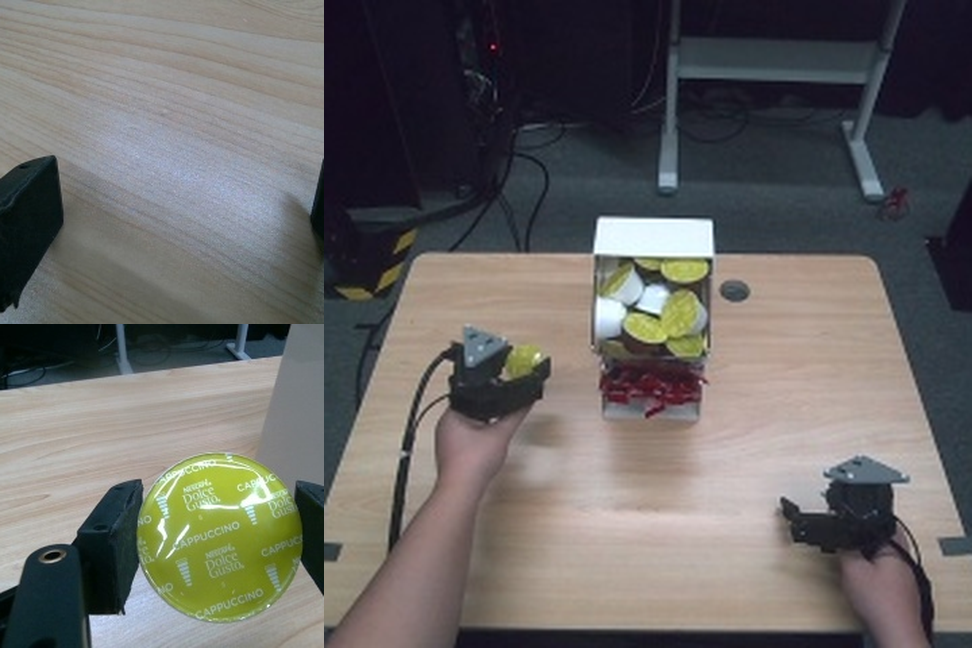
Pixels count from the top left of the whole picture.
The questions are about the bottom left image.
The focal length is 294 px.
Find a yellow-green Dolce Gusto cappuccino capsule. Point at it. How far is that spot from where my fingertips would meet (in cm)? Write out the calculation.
Where the fingertips would meet: pixel (214, 505), depth ≈ 11.4 cm
Yellow-green Dolce Gusto cappuccino capsule: pixel (220, 535), depth ≈ 8.2 cm
Ahead = object depth - fingertip depth = 8.2 - 11.4 = -3.2 cm
Right of the fingertips ≈ -0.1 cm
Down from the fingertips ≈ 0.6 cm
Total distance = sqrt(ahead^2 + right^2 + down^2) = sqrt((-3.2)^2 + (-0.1)^2 + 0.6^2) = 3.3 cm
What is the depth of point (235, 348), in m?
1.909
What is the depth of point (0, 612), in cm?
6.3
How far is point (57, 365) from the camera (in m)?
1.660
